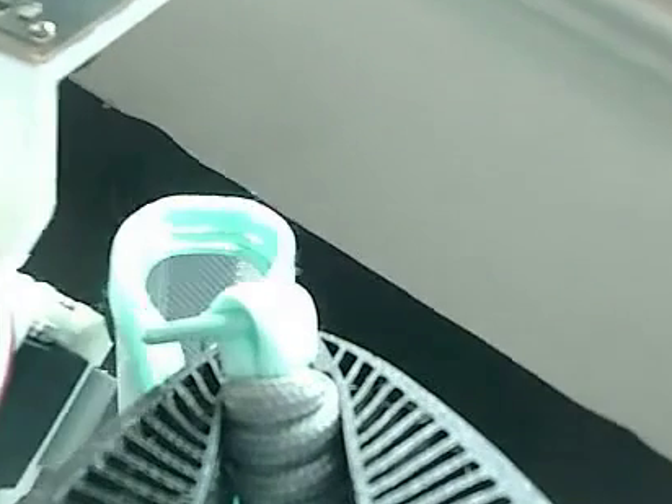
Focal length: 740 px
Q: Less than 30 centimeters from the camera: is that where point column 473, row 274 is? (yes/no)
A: No.
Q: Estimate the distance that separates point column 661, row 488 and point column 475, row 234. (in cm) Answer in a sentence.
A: The segment joining point column 661, row 488 and point column 475, row 234 has a length of 26 centimeters.
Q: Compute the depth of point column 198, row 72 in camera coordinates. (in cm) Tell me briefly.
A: Point column 198, row 72 is at a depth of 48 centimeters.
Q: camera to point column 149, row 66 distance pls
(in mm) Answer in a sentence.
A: Measured from the camera, point column 149, row 66 is 500 millimeters away.
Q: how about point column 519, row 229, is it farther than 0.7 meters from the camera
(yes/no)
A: No.
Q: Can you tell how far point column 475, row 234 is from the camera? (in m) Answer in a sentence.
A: Along the camera's viewing axis, point column 475, row 234 is 0.46 meters out.
